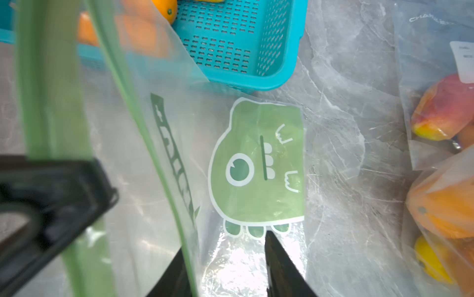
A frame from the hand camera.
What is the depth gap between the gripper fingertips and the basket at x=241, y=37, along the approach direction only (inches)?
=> 10.6
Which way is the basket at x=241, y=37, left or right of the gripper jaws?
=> right
